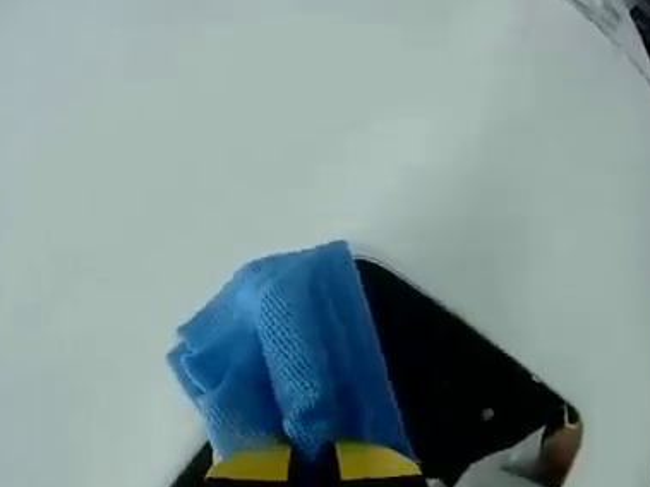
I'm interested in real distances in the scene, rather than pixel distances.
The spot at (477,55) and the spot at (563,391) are 24.6 centimetres apart.
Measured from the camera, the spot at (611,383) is 15.6 centimetres away.
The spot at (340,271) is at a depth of 12.9 centimetres.
